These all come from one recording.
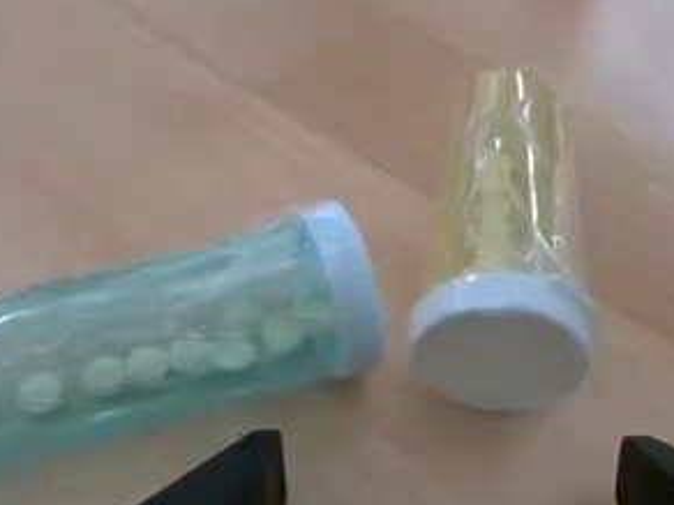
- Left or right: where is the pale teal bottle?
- left
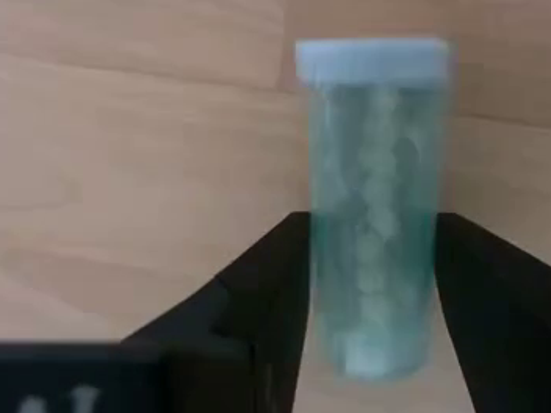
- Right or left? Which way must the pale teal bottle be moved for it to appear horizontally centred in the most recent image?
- left
